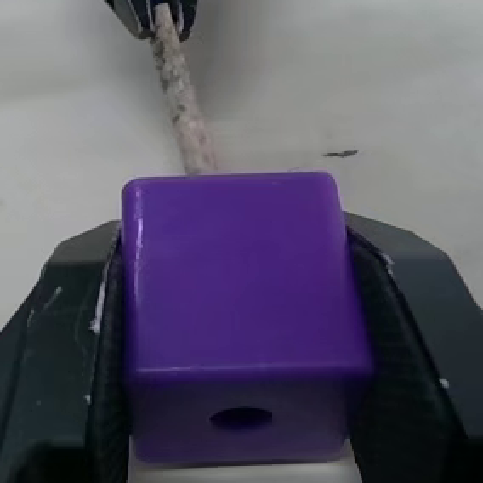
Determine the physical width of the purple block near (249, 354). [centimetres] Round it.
~3 centimetres
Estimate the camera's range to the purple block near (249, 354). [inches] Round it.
~3 inches
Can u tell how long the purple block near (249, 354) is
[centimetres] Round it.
~4 centimetres
